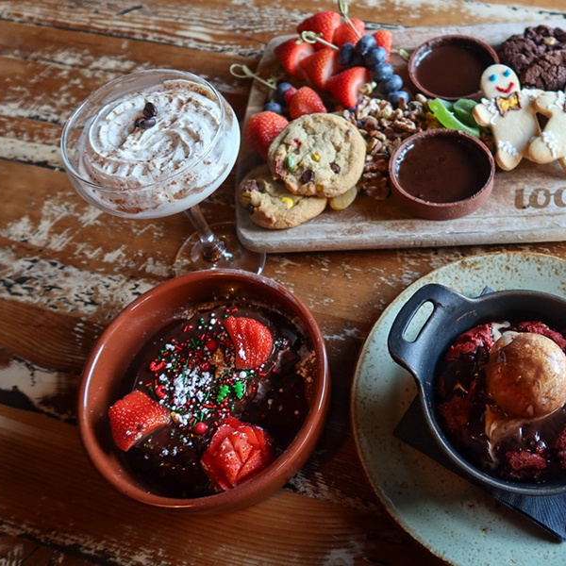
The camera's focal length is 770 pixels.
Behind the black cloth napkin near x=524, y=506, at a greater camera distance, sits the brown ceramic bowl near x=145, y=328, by 9.6 centimetres.
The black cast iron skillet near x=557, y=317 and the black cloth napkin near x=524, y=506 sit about 13.2 centimetres from each other.
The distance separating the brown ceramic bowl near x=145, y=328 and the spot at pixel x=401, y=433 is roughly 22.3 centimetres.
